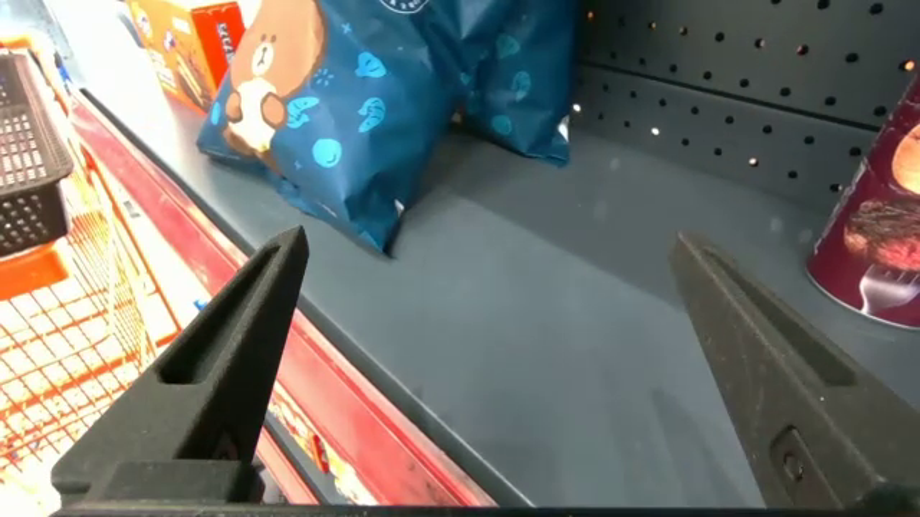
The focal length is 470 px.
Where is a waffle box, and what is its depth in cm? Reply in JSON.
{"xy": [190, 29], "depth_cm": 37.5}
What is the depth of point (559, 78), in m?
0.39
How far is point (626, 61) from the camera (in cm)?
39.4
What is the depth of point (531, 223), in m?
0.33
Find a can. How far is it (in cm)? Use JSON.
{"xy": [864, 263], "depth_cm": 25.4}
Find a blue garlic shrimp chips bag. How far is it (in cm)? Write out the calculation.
Position in the image: (342, 88)
Endpoints: (252, 26), (446, 126)
Apparent size = sqrt((446 - 252)**2 + (126 - 26)**2) = 218 px
True size ~ 13.5 cm
Depth = focal length * true size / apparent size = 470 * 13.5 / 218 = 29.1 cm
